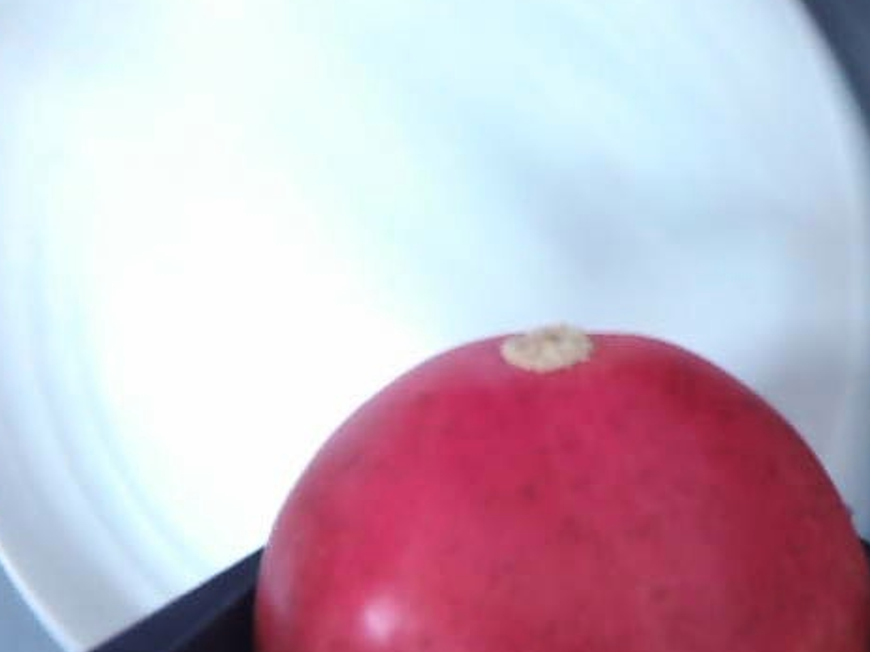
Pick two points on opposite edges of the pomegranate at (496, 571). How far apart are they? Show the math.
Real size ≈ 7.0 cm
Edges: (260, 571), (869, 571)
Size in the image = 869 − 260 = 609 px
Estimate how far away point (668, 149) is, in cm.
17.8
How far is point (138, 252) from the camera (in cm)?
20.2
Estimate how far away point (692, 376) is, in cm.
9.8
